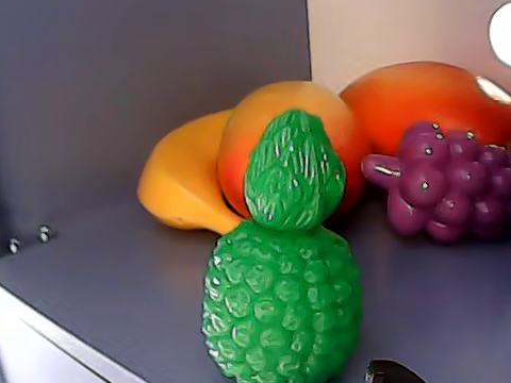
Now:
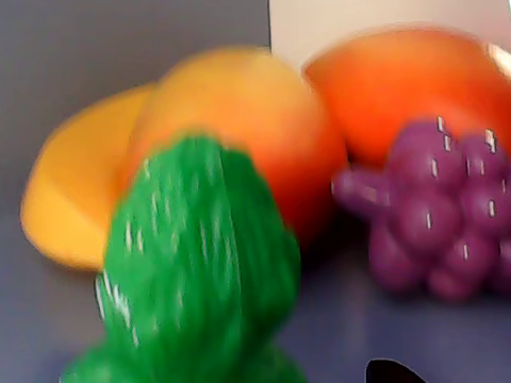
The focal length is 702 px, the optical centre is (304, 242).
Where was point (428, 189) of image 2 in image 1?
[425, 164]
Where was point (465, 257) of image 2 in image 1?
[451, 207]
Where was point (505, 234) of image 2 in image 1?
[477, 193]
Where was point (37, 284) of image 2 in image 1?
[153, 244]
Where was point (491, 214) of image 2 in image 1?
[467, 178]
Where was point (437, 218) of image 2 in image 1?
[431, 183]
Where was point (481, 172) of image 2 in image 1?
[459, 152]
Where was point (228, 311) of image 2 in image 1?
[312, 191]
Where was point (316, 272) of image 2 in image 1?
[351, 232]
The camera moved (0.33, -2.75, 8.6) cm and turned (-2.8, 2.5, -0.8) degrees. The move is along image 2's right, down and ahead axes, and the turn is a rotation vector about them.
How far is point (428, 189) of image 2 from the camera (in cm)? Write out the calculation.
Match in image 1: (425, 164)
Lens distortion: small
Corrected for the turn = (425, 164) rotated by (2.8, -2.5, 0.8) degrees = (396, 131)
Parallax in y = 131 - 189 = -58 px
Pixels from centre = 131 - 242 = -111 px
Depth = (focal length * move down - pixels from centre * move ahead) / parallax = (702 * (-2.75) - (-111) * 8.6) / (-58) = (-1930.5 - (-954.6)) / (-58) = -975.9 / (-58) = 16.8 cm
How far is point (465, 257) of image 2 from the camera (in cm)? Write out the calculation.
Match in image 1: (451, 207)
Lens distortion: small
Corrected for the turn = (451, 207) rotated by (2.8, -2.5, 0.8) degrees = (420, 175)
Parallax in y = 175 - 257 = -82 px
Pixels from centre = 175 - 242 = -67 px
Depth = (focal length * move down - pixels from centre * move ahead) / parallax = (702 * (-2.75) - (-67) * 8.6) / (-82) = (-1930.5 - (-576.2)) / (-82) = -1354.3 / (-82) = 16.5 cm
